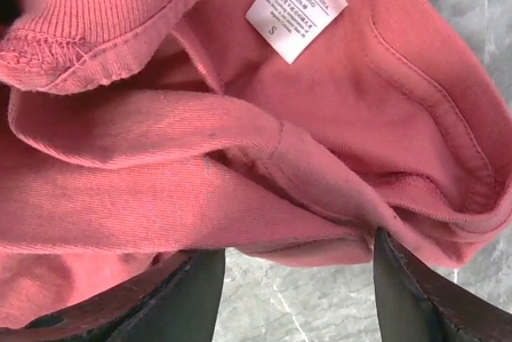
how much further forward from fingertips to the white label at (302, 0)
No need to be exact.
7 centimetres.

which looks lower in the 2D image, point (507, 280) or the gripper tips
Point (507, 280).

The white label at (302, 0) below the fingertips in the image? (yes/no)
No.

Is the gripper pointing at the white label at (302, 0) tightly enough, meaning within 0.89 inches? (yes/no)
No.

